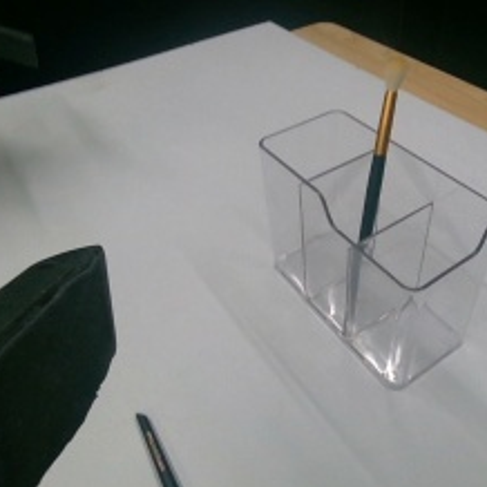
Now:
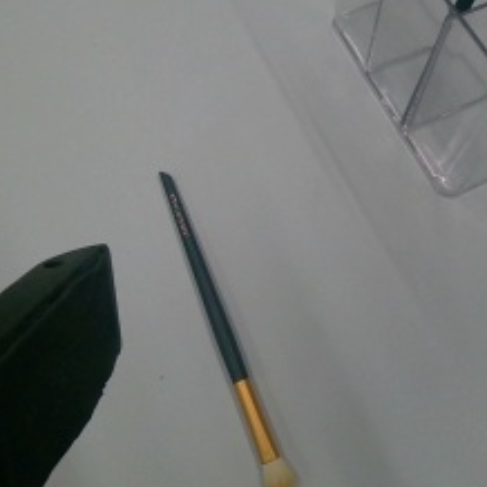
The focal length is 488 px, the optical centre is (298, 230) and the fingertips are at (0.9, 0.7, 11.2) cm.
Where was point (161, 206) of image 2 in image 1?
[139, 446]
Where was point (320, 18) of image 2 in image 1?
[263, 264]
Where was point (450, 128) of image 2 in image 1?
[385, 330]
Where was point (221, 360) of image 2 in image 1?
out of view
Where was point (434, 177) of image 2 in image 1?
[382, 375]
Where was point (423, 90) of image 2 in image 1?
[353, 305]
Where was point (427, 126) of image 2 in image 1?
[365, 332]
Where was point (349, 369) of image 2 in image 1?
out of view
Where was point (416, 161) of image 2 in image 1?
[363, 365]
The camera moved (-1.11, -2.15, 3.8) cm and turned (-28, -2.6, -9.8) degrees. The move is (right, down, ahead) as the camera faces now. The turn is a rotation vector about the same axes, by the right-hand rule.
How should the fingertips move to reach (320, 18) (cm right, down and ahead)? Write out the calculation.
Match in image 1: (263, 264)
Lens distortion: small
Without the rotation = (263, 264) rotated by (28, 2.6, 9.8) degrees = (300, 9)
Shift in x = 300 - 320 = -20 px
Pixels from centre = 300 - 298 = 2 px
Depth = (focal length * move right - pixels from centre * move ahead) / shift = (488 * (-1.11) - 2 * 3.8) / (-20) = (-541.68 - 7.6) / (-20) = -549.28 / (-20) = 27.5 cm
Right of the camera = (x - centre x) * depth / focal length = (320 - 298) * 27.5 / 488 = 1.2 cm
Down from the camera = (y - centre y) * depth / focal length = (18 - 230) * 27.5 / 488 = -11.9 cm
From the fingertips = (right, down, depth) - fingertips = (1.2, -11.9, 27.5) - (0.9, 0.7, 11.2) = (0.3, -12.6, 16.3) cm
If I closed now, would that point be between the fingertips? no
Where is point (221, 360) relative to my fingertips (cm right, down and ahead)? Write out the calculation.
Match in image 1: out of view, so can't triangulate
Depth by eye ~ 21.5 cm
Right of the camera = (x - centre x) * depth / focal length = (221 - 298) * 21.5 / 488 = -3.4 cm
Down from the camera = (y - centre y) * depth / focal length = (360 - 230) * 21.5 / 488 = 5.7 cm
From the fingertips = (right, down, depth) - fingertips = (-3.4, 5.7, 21.5) - (0.9, 0.7, 11.2) = (-4.3, 5.0, 10.3) cm
If I closed now, would that point be between the fingertips? no
